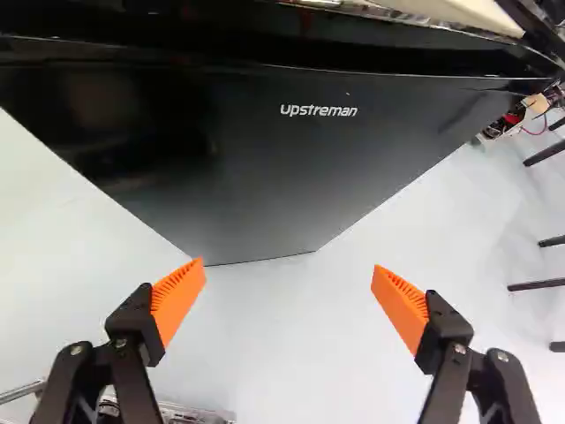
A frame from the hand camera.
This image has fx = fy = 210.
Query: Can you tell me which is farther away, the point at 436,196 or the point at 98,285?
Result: The point at 436,196
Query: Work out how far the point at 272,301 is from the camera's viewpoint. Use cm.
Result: Roughly 80.9 cm
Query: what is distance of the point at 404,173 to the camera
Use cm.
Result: Roughly 33.7 cm
